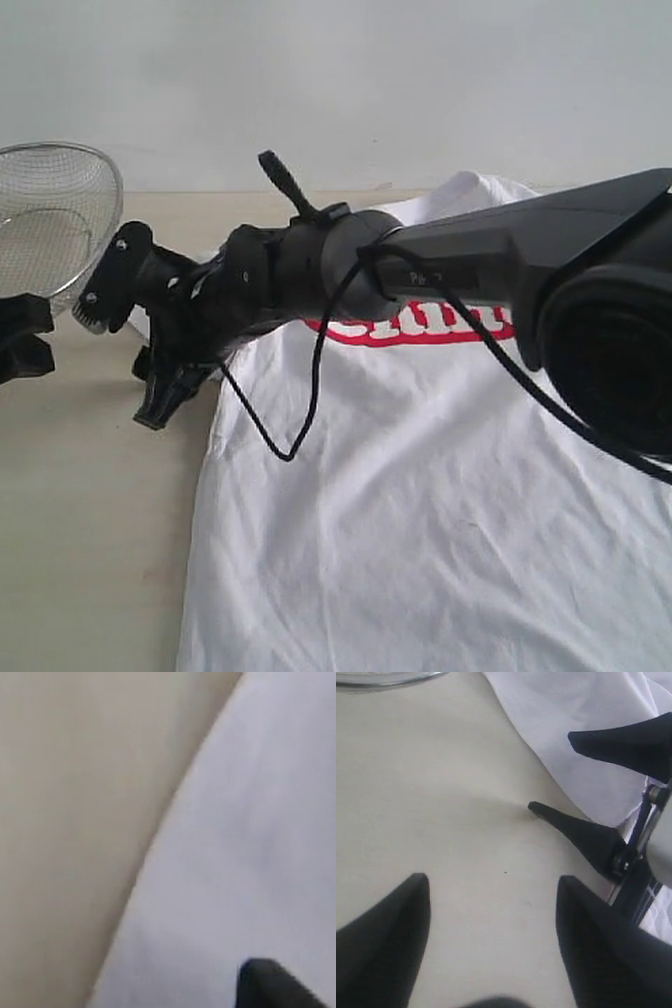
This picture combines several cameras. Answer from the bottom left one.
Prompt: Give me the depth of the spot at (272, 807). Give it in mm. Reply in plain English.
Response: The depth of the spot at (272, 807) is 170 mm.

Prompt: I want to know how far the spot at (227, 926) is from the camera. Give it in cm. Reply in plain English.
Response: The range from the camera to the spot at (227, 926) is 15.7 cm.

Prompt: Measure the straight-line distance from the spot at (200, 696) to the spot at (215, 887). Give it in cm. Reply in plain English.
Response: The distance separating the spot at (200, 696) and the spot at (215, 887) is roughly 4.1 cm.

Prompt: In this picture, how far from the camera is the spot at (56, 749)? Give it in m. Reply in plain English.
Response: From the viewpoint of this photo, the spot at (56, 749) is 0.153 m away.

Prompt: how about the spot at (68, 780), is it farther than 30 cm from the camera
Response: No.

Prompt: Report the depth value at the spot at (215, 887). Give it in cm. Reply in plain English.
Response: From where the picture was taken, the spot at (215, 887) is about 15.9 cm away.

